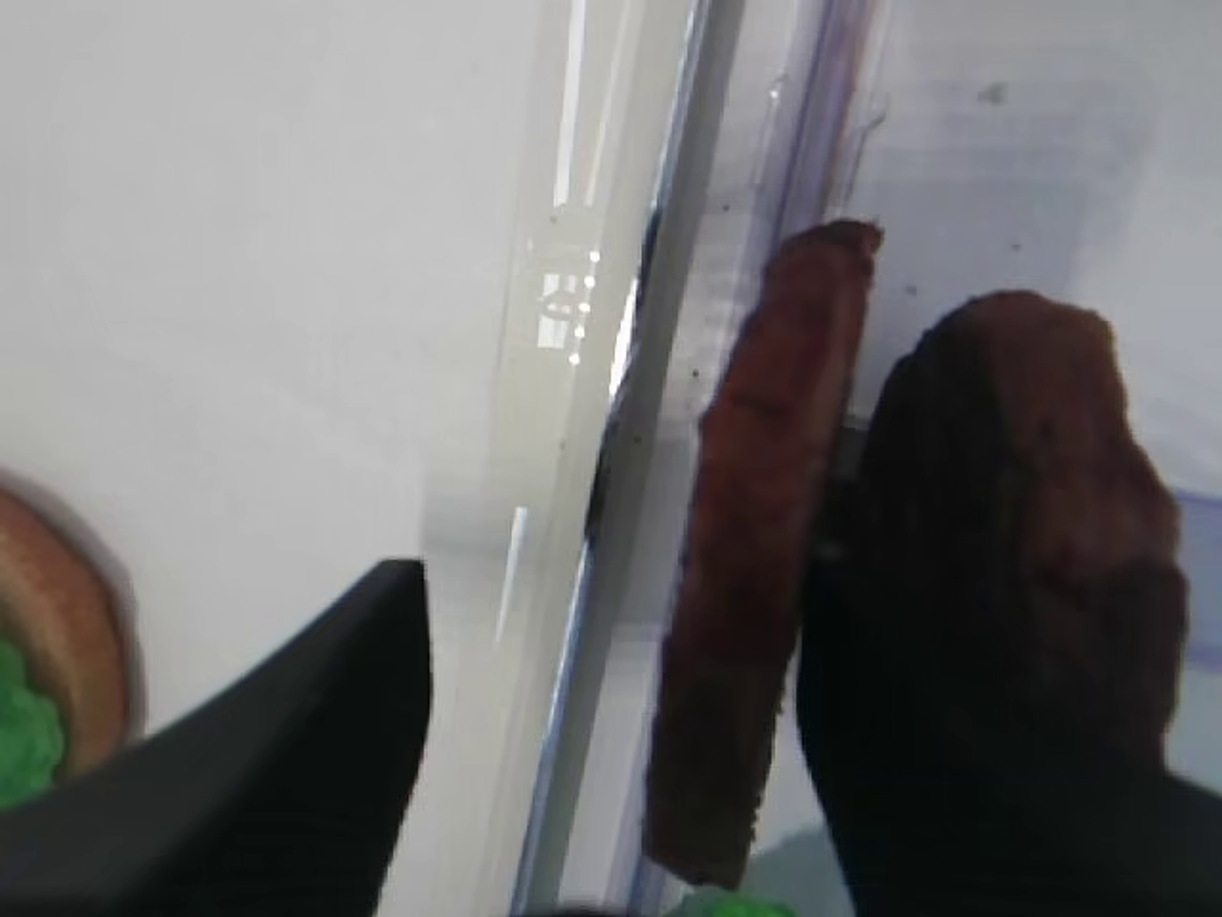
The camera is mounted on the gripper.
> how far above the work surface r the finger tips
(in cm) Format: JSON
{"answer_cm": 6.7}
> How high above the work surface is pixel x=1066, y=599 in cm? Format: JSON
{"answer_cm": 9.3}
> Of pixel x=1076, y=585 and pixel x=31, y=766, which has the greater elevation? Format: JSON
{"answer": "pixel x=1076, y=585"}
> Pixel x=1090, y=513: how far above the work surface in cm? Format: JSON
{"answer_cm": 8.9}
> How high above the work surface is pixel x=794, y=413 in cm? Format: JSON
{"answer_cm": 8.3}
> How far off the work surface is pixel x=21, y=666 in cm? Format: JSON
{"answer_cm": 1.9}
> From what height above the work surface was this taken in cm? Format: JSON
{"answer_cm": 18.2}
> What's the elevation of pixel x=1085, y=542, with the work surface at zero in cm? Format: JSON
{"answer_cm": 9.1}
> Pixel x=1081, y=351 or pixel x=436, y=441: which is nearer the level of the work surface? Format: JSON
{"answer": "pixel x=436, y=441"}
